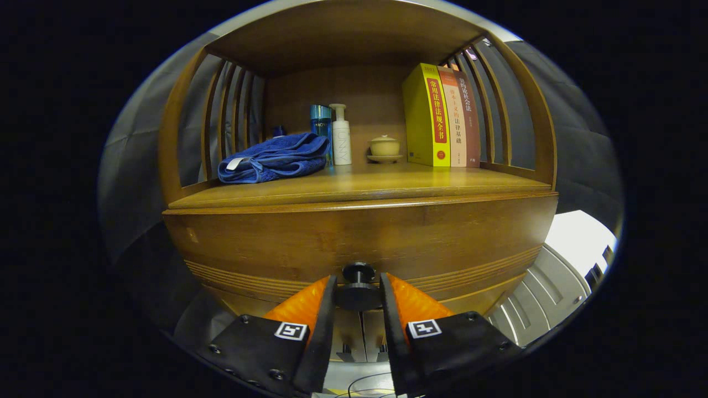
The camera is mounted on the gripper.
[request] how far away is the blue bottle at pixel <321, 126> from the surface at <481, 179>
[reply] roughly 15.6 in
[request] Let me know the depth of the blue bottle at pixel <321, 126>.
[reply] roughly 16.5 in
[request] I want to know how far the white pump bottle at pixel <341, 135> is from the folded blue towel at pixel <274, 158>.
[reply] roughly 10.3 in
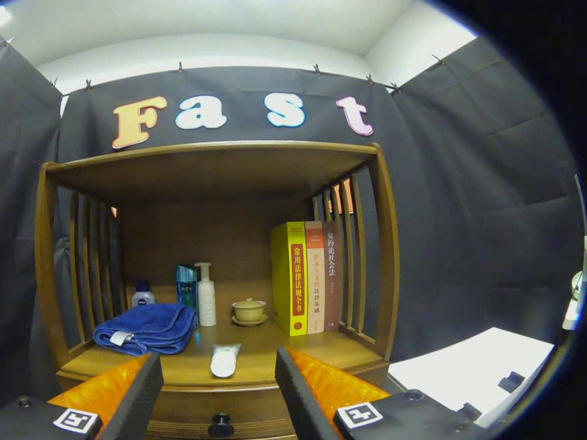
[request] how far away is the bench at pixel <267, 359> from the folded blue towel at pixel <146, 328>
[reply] roughly 9.9 in
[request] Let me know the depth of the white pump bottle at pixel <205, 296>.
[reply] roughly 24.7 in
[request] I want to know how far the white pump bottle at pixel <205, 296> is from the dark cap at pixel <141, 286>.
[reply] roughly 7.4 in
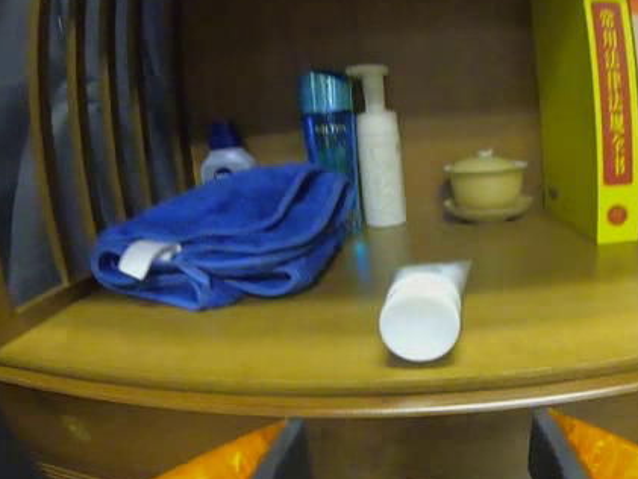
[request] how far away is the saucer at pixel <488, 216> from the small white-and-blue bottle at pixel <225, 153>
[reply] roughly 12.2 in
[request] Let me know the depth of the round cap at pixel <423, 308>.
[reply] roughly 9.2 in
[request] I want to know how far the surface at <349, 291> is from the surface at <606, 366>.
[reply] roughly 7.7 in
